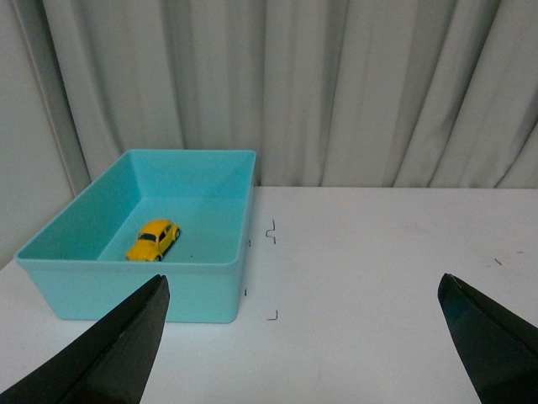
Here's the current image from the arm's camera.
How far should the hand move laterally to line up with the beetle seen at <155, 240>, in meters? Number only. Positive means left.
+0.17
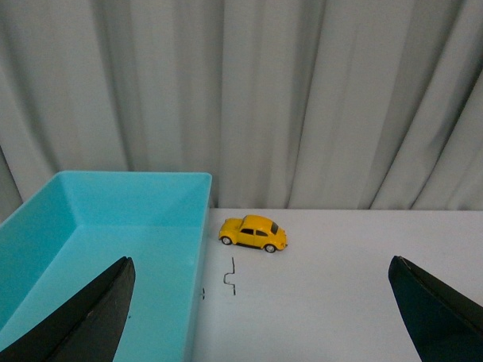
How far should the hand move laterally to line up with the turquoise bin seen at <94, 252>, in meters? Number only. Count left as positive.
+0.21
